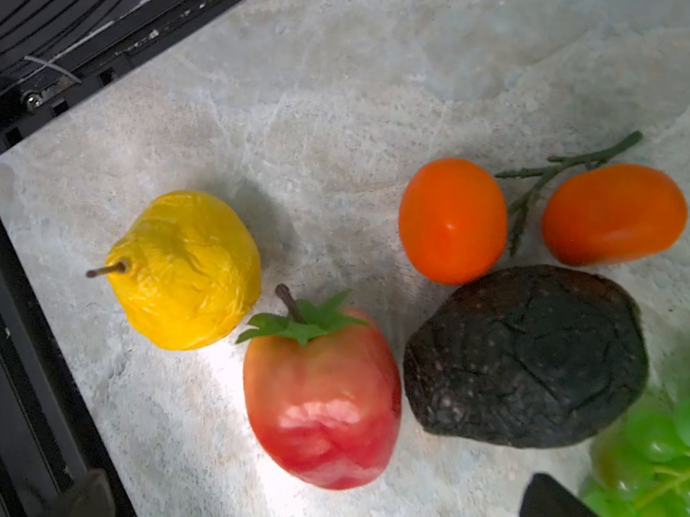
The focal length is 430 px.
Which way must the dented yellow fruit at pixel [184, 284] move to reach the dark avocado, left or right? right
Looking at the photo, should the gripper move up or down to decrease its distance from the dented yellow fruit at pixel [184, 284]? up
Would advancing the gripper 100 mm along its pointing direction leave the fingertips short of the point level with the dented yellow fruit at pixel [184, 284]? no
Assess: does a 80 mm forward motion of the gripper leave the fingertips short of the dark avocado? no
